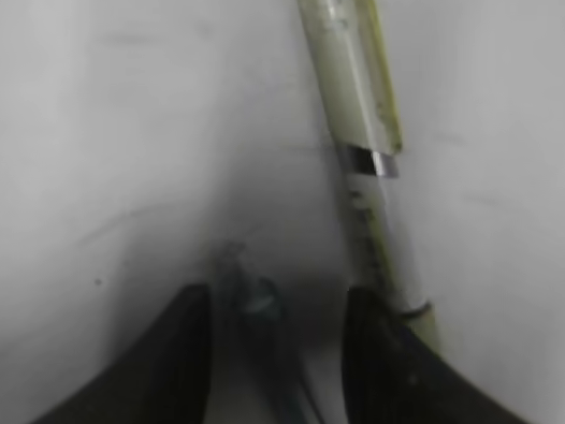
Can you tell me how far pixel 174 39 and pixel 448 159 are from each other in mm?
68

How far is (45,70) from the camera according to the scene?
0.11 m

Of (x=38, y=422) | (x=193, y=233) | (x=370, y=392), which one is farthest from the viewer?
(x=193, y=233)

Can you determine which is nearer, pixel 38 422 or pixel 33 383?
pixel 38 422

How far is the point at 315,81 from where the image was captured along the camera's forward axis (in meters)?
0.12

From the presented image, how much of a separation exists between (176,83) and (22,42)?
0.03m

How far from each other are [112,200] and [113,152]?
10 mm

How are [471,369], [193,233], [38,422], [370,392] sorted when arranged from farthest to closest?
[471,369]
[193,233]
[370,392]
[38,422]

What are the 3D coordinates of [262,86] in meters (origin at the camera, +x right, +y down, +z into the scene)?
(-0.004, -0.028, 0.115)

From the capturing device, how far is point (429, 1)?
0.383 feet

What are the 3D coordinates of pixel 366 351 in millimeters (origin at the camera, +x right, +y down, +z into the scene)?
(15, 25, 98)

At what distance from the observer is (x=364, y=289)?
11.9 centimetres

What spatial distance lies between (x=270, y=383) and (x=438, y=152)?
0.07 m

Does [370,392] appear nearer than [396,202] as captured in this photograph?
Yes

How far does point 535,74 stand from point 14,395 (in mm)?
141

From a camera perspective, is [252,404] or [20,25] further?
[252,404]

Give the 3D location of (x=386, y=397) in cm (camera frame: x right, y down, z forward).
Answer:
(1.6, 2.9, 8.7)

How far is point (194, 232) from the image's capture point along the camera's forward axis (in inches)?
4.73

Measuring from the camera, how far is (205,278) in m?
0.12

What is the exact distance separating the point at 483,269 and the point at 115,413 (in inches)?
3.78

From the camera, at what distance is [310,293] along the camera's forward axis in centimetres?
12.8

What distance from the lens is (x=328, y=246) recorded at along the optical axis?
0.13 meters

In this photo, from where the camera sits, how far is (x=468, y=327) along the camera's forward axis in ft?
0.45
